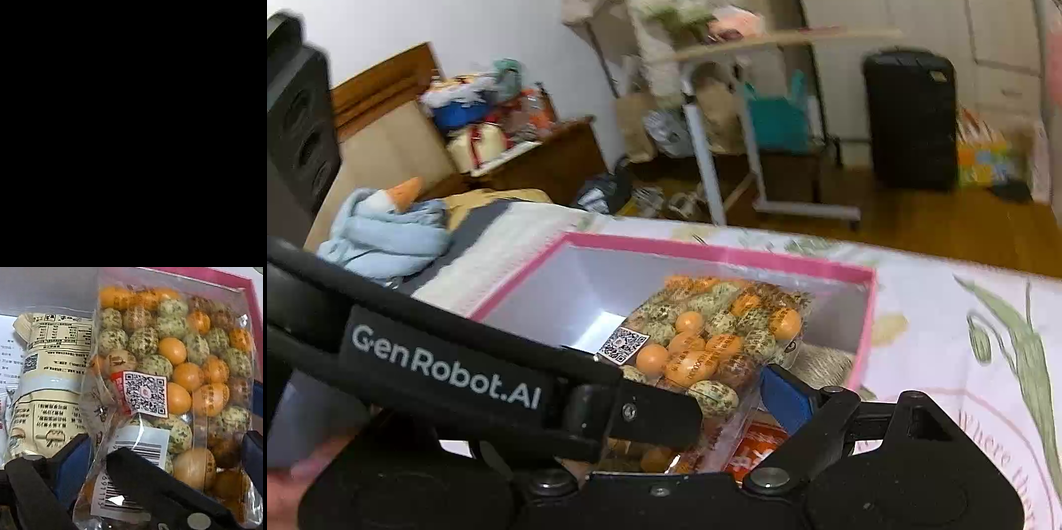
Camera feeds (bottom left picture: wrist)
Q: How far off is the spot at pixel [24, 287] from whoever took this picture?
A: Close to 27.3 cm.
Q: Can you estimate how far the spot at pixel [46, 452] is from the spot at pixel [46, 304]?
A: Roughly 13.2 cm in a straight line.
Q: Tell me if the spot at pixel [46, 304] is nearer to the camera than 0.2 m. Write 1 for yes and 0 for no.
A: 0
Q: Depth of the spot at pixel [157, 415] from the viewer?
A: Its depth is about 15.9 cm.
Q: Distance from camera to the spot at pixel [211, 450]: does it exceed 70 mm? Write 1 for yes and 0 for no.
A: 1
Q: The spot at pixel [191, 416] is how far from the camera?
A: It's 16.5 cm away.
